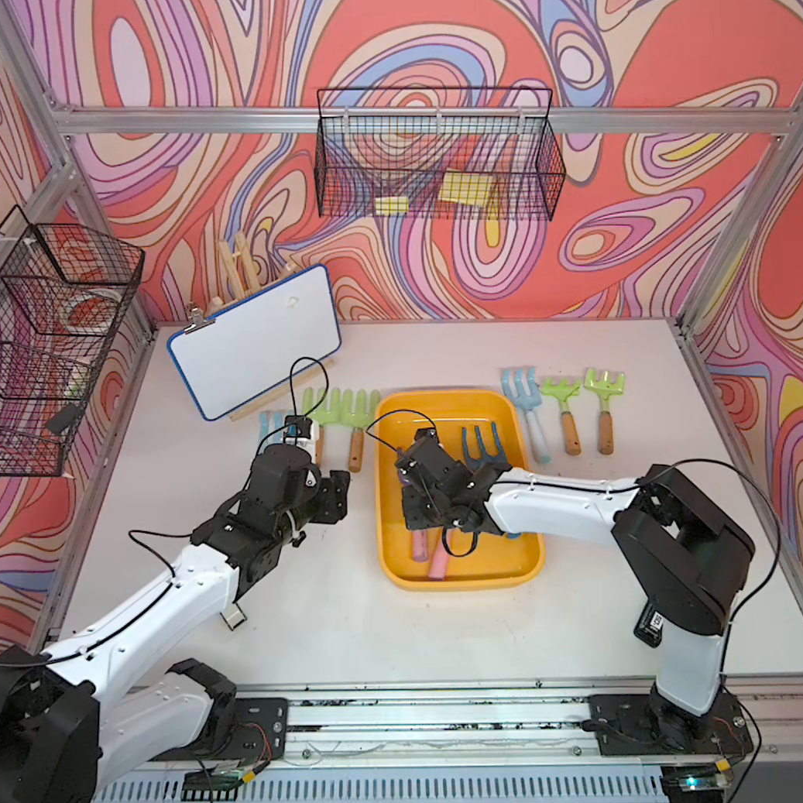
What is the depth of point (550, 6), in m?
0.82
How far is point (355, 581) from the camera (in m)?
0.88
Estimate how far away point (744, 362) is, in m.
1.08
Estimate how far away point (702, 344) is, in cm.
122.6
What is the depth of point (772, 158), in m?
0.95
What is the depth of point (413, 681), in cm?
80.5
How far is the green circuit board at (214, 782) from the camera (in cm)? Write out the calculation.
Opposite edges: (182, 789), (246, 776)
True size ≈ 8.7 cm
Size in pixels = √((246 − 182)² + (789 − 776)²) = 65 px
Focal length ≈ 570 px
Distance from the camera = focal length × true size ÷ size in pixels = 570 × 8.7 ÷ 65 = 76.3 cm
